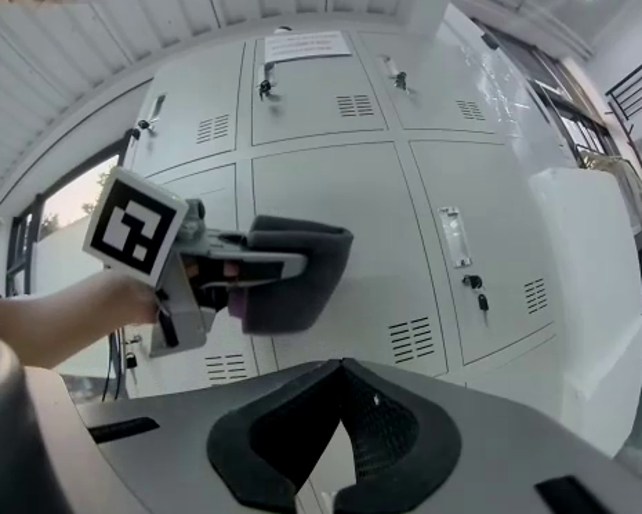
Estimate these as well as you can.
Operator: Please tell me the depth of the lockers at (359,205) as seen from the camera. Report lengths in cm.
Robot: 32.6 cm
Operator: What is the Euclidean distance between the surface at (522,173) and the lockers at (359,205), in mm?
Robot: 411 mm
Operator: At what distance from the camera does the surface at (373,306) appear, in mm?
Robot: 298 mm
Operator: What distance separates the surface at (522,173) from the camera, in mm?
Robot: 336 mm
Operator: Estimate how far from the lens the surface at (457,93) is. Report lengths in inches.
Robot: 14.8 in
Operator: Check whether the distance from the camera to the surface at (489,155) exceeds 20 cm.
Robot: yes
